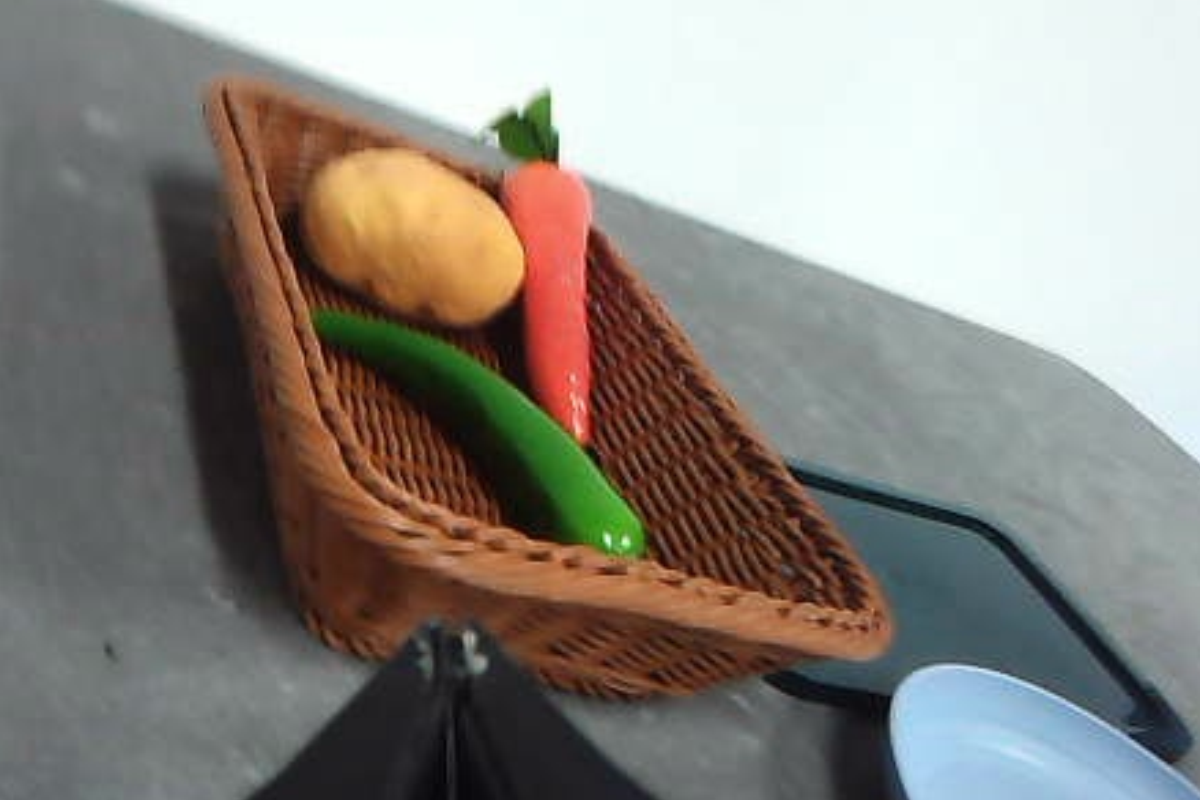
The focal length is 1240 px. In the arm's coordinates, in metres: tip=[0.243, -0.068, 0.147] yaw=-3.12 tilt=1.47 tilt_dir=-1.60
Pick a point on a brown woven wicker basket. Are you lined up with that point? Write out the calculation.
Brown woven wicker basket: pixel (379, 549)
Going straight down, the gripper lands: below the picture
Gap right in the picture ≈ 0.020 m
Gap up in the picture ≈ 0.140 m
Picture right, in the arm's axes = (cos(yaw), sin(yaw)) = (cos(-3.12), sin(-3.12)) = (-1.000, -0.022)
Picture up, in the arm's axes = (-sin(yaw), cos(yaw)) = (0.022, -1.000)
Move = gap right × picture right + gap up × picture up = 0.020 × (-1.000, -0.022) + 0.140 × (0.022, -1.000) = (-0.017, -0.140) m
New position = tip + move = (0.243, -0.068) + (-0.017, -0.140) = (0.226, -0.208) m
Distance to move = √((-0.017)² + (-0.140)²) = 0.141 m
Lined up (within 0.02 m)? 0.141 ≥ 0.02, so no
